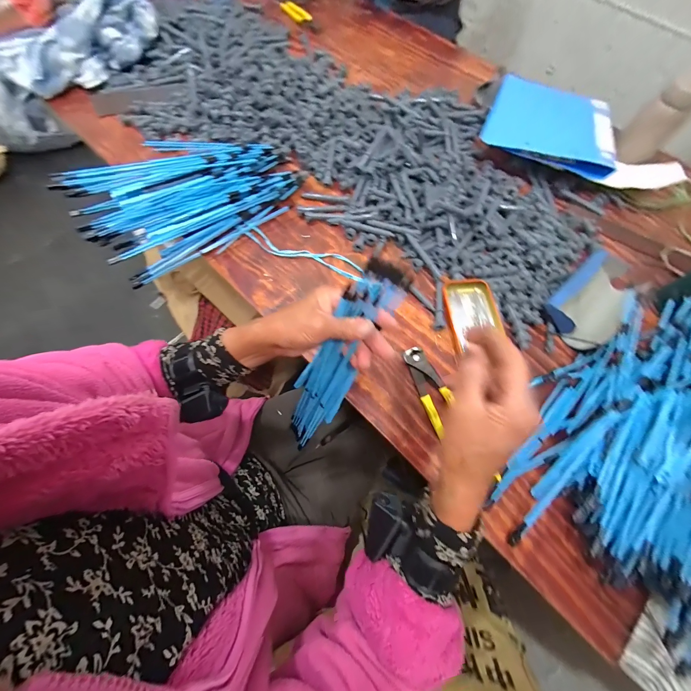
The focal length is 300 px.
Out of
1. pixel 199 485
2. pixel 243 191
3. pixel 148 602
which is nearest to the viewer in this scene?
pixel 148 602

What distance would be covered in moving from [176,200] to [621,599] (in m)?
0.852

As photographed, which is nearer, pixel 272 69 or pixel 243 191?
pixel 243 191

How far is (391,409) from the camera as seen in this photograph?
433 millimetres

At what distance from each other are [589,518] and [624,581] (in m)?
0.061

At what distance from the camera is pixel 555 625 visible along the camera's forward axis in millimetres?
700

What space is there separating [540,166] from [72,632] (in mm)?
864

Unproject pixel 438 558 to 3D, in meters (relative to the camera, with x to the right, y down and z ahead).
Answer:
(0.079, 0.180, 0.250)

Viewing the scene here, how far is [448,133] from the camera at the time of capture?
63.6cm

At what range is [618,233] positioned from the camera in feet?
1.873

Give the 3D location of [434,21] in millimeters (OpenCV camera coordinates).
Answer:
(330, -1205, 1096)

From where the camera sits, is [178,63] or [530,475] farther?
[178,63]

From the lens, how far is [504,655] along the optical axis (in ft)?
1.629

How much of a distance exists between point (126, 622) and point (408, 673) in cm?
22.1

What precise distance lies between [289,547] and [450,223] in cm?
59.9

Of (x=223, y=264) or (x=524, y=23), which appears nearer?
(x=223, y=264)

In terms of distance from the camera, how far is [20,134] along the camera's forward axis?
5.808 ft

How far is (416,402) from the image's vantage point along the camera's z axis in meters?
0.434

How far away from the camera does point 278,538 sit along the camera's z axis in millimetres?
438

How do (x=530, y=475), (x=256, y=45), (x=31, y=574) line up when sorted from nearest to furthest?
1. (x=31, y=574)
2. (x=530, y=475)
3. (x=256, y=45)

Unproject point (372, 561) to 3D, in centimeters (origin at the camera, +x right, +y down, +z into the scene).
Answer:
(2.8, 22.0, 30.0)

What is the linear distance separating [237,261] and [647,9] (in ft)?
6.481

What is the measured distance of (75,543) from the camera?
0.169 m
